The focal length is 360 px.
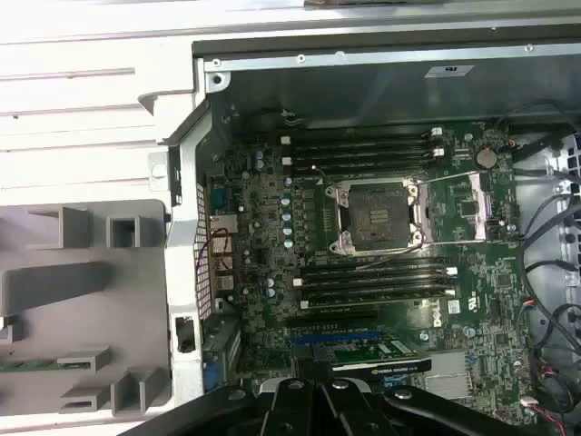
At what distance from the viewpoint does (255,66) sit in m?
0.211

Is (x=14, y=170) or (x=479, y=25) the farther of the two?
(x=479, y=25)

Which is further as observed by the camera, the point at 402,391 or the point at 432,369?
the point at 432,369

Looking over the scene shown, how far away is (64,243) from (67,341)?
0.345 ft

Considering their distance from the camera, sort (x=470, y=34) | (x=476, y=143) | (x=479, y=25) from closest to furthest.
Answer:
(x=470, y=34), (x=476, y=143), (x=479, y=25)

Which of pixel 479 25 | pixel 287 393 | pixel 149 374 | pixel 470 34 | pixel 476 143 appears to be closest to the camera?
pixel 287 393

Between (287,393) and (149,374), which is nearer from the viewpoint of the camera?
(287,393)

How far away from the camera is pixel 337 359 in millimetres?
294

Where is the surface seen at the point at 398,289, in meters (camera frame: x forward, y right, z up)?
(0.353, 0.107, -0.065)

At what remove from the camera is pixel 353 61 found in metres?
0.213

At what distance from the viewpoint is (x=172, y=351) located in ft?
0.654

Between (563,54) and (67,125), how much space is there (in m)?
0.429

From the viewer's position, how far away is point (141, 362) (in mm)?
356

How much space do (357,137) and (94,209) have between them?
27.6 cm

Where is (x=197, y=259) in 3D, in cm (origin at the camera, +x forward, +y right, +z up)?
(21.0, -5.3, -2.1)

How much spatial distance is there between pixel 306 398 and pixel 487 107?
1.092ft

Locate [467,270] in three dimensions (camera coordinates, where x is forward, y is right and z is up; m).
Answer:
(0.359, 0.179, -0.047)

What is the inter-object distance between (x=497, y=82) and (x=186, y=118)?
9.23 inches

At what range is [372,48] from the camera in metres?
0.213

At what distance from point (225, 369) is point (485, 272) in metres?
0.272

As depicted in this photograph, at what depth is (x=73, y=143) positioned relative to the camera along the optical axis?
372mm

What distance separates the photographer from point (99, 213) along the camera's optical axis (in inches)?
14.30

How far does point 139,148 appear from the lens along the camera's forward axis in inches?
14.70
